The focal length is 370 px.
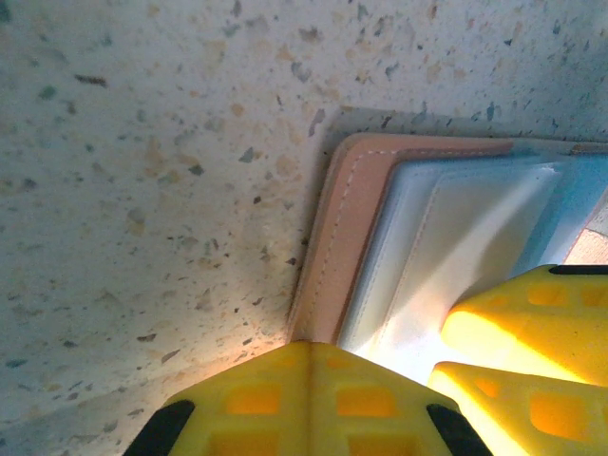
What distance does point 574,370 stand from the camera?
10.1 cm

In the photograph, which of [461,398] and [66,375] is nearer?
[66,375]

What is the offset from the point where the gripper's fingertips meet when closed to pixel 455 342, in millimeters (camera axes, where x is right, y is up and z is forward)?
(48, -3, 27)

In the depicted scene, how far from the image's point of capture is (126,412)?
73 mm

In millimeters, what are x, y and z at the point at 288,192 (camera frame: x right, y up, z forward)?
(-3, 7, 69)

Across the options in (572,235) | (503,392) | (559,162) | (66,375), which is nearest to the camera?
(66,375)

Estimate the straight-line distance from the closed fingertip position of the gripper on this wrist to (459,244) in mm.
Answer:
52

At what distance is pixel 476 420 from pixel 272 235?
6.4 cm

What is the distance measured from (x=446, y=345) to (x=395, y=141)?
84 mm

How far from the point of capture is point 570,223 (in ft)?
0.503

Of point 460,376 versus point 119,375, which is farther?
point 460,376

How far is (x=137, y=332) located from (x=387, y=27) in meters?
0.069

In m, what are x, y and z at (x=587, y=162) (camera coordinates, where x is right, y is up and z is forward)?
(0.101, 0.023, 0.130)

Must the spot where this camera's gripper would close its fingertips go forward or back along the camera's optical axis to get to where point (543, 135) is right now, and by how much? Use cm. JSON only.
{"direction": "forward", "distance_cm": 2.3}

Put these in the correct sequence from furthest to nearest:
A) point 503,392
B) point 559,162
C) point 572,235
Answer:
point 572,235, point 559,162, point 503,392

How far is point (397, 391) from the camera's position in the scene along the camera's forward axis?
6.7 centimetres

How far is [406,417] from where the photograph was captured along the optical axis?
59mm

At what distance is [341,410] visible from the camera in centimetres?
7.0

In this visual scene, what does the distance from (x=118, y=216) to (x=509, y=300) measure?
110 mm

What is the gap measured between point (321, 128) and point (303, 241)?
2.4cm

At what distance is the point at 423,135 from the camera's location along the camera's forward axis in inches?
3.25

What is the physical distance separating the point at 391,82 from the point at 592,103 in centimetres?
10.0

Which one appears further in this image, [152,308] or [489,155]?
[489,155]

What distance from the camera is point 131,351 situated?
0.217ft

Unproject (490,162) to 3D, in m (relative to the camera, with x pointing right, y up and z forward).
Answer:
(0.047, 0.016, 0.093)

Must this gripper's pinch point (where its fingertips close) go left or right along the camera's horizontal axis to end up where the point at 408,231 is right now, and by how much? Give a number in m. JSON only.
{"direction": "right", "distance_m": 0.022}

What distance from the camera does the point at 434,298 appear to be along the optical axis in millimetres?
109
